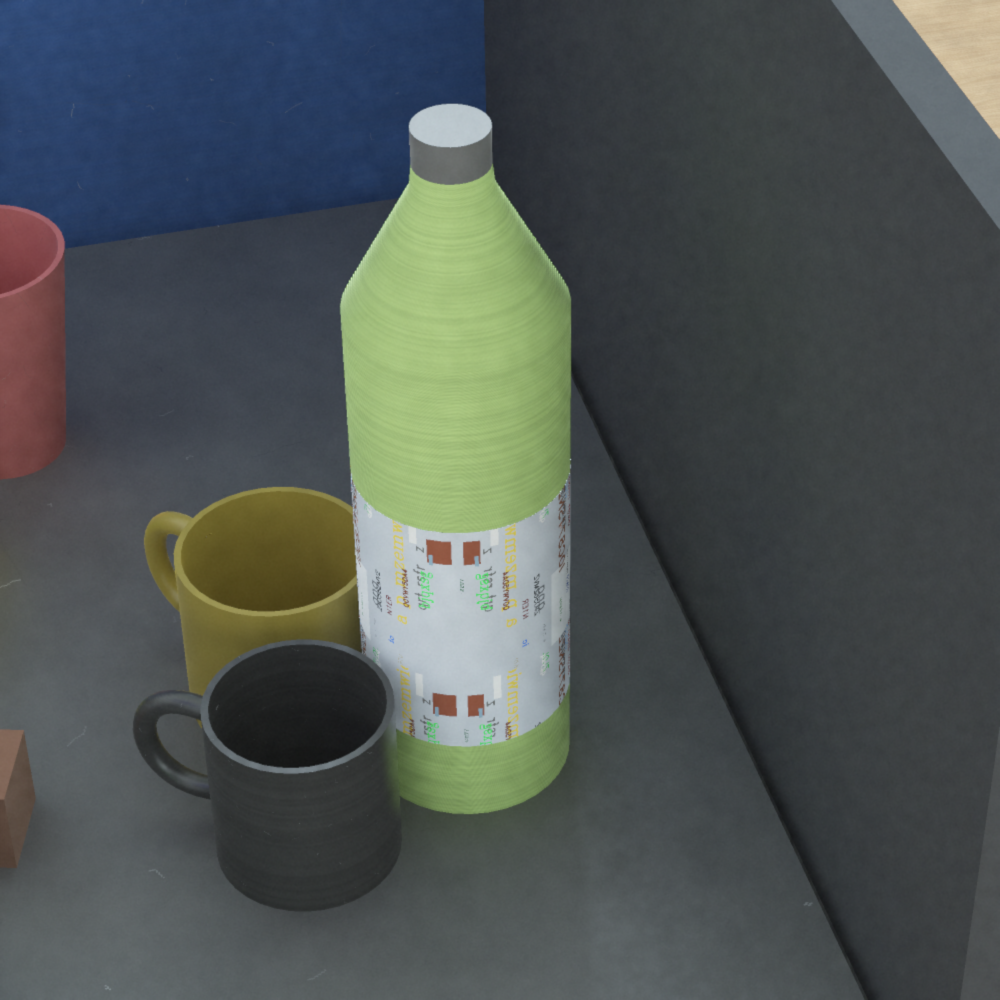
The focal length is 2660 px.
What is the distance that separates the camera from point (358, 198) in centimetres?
150.9

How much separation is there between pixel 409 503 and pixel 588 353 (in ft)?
1.120

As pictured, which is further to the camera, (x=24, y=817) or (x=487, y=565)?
(x=24, y=817)

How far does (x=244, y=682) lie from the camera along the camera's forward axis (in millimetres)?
1095

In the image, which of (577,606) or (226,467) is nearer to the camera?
(577,606)

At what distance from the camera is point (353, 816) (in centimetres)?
106.2

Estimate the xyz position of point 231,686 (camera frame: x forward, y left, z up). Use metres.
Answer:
(1.089, 0.110, -0.076)

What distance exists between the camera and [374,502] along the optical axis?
1040 millimetres

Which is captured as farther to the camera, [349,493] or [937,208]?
[349,493]

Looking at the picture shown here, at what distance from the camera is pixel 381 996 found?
3.449ft

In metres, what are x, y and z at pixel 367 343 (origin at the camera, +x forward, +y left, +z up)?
(0.992, 0.049, 0.058)

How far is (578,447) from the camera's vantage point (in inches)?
52.03

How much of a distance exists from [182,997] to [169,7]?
1.899 feet

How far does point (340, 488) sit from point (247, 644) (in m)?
0.199

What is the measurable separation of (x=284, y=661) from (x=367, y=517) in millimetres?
85

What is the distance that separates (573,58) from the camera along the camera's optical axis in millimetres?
1275

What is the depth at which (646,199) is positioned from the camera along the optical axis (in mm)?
1188

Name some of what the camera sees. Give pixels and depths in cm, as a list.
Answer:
- mug (292,812): 105.0 cm
